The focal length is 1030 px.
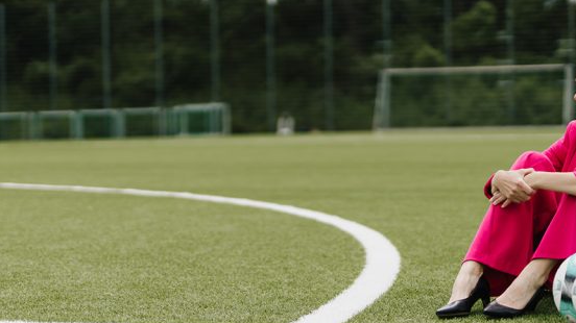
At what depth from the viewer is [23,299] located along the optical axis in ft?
12.7

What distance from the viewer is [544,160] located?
3.63 m

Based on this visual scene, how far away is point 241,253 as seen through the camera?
517 cm

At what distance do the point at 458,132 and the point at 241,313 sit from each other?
25.6 metres

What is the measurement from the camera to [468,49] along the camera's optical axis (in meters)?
31.3

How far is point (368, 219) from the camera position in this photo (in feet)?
22.4

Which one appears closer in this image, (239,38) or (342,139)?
(342,139)

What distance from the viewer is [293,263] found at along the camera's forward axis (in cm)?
480

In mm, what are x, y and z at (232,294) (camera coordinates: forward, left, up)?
(3943, 214, -510)

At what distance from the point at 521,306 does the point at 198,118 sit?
29.9 m

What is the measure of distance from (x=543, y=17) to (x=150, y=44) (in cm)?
1272

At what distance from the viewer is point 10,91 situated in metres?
34.0

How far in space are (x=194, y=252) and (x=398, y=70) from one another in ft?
89.6

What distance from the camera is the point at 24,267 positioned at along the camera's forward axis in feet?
15.6

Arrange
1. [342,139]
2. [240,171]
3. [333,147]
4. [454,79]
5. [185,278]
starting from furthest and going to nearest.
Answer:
1. [454,79]
2. [342,139]
3. [333,147]
4. [240,171]
5. [185,278]

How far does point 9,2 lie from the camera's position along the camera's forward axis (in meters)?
44.8

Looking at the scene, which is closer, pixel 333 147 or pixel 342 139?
pixel 333 147

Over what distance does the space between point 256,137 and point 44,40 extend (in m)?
9.18

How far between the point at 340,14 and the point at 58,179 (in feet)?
75.2

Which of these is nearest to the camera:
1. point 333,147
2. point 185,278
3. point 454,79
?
point 185,278

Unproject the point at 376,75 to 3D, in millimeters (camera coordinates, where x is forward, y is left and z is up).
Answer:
(32417, -2782, 2715)

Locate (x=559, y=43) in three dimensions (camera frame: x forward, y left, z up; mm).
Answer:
(30921, -8194, 3570)

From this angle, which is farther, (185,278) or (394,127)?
(394,127)
